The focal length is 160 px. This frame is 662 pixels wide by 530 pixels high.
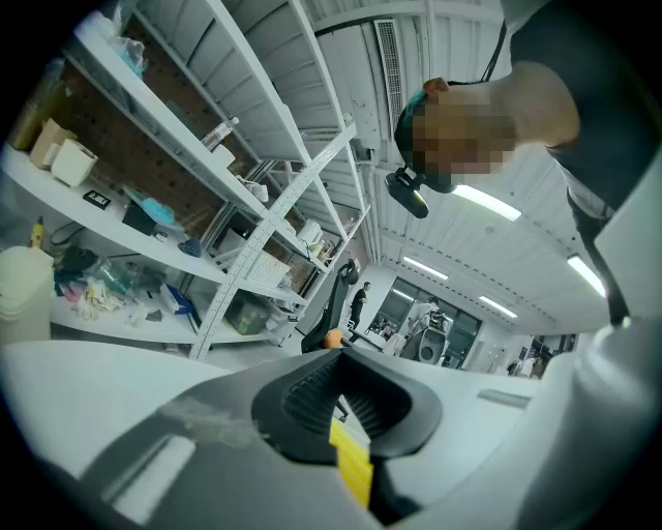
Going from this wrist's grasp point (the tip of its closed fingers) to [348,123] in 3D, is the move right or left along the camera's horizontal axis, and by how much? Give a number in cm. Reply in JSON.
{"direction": "right", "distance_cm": 8.1}

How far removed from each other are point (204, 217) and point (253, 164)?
0.584 metres

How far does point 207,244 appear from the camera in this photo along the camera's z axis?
98.3 centimetres

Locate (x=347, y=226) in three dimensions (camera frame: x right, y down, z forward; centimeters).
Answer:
(12.4, -47.8, 170.1)

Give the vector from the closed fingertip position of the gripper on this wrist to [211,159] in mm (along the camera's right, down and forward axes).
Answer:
(-471, -461, 311)

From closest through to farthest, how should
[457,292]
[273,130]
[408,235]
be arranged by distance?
[273,130]
[408,235]
[457,292]

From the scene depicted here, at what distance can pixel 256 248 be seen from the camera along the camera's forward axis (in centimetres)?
79.3

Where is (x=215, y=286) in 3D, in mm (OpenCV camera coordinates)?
(-1055, 151, 1174)

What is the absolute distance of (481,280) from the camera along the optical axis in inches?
104.82

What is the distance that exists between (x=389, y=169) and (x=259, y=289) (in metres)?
2.156

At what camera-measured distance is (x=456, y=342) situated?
12.648 feet

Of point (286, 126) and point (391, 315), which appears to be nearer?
point (286, 126)

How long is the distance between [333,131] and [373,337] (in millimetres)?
4791

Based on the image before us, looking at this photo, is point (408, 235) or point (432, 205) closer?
point (432, 205)

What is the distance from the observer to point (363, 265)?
4.902 meters

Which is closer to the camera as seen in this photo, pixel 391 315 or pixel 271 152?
pixel 271 152

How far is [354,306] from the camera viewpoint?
12.065ft

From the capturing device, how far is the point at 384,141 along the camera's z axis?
1647 millimetres

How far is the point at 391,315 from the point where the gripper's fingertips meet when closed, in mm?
4948

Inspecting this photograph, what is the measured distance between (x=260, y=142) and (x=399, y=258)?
14.132 feet

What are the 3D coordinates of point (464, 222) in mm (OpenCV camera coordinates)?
(2029, -742, 2001)

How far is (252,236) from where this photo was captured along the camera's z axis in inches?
29.34

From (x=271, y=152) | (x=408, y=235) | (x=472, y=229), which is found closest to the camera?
(x=271, y=152)

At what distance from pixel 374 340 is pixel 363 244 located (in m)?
2.827

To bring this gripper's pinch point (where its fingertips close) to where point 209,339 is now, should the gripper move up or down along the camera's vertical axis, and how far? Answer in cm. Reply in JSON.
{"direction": "down", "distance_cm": 35.2}

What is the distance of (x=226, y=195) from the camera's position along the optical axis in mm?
871

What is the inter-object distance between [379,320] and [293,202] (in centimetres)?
448.7
